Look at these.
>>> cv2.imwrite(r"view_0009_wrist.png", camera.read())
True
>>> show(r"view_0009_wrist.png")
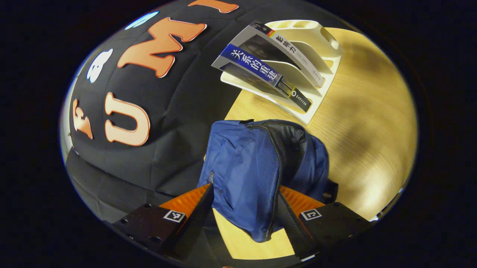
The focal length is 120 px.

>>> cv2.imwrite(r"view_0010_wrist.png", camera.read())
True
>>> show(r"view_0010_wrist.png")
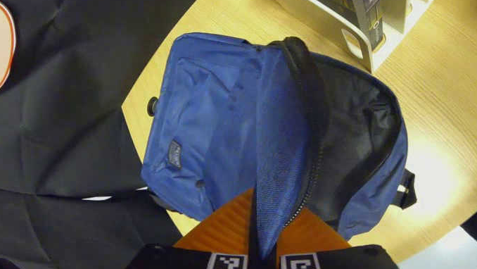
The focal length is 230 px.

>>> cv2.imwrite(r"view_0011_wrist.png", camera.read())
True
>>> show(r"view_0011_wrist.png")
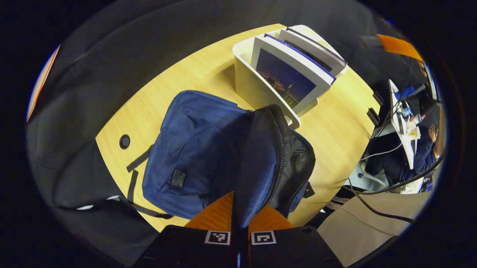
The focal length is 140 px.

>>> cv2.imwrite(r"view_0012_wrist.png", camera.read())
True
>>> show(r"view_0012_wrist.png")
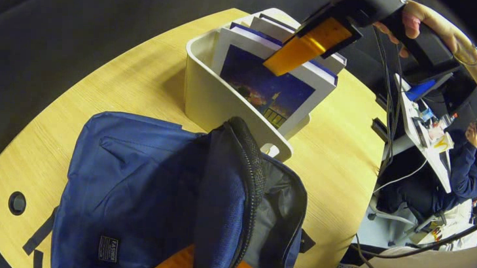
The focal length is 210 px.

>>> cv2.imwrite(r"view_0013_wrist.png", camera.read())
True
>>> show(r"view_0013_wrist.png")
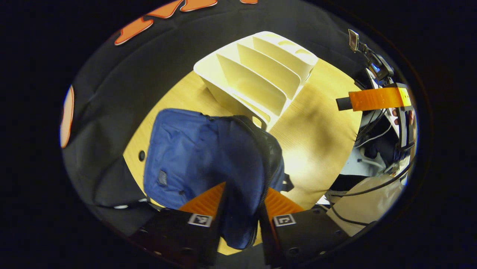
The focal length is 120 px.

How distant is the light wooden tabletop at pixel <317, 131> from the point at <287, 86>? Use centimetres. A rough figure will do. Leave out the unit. 18
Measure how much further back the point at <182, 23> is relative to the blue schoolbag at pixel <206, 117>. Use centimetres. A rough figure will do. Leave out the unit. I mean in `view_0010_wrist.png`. 14
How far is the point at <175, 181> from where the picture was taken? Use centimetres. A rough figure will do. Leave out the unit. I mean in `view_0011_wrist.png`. 29
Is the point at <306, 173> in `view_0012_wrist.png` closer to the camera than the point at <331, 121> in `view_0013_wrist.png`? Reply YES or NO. NO
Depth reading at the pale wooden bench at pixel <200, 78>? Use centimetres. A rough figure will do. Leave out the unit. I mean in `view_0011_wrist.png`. 42
